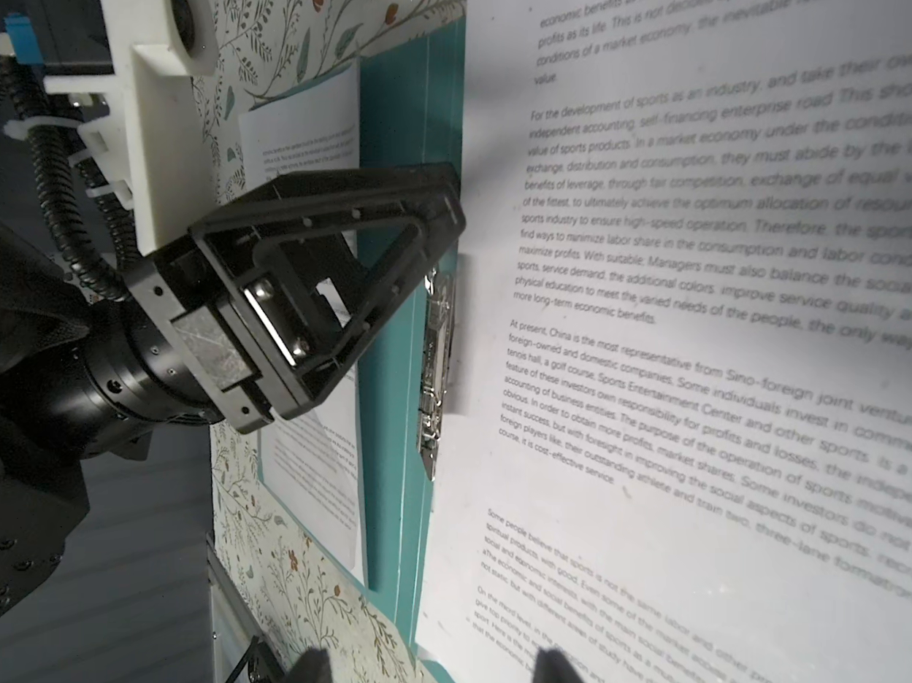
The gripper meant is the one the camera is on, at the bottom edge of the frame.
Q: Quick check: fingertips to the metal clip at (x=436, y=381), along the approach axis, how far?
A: 0.154 meters
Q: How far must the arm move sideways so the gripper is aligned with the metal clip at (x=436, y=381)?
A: 0.004 meters right
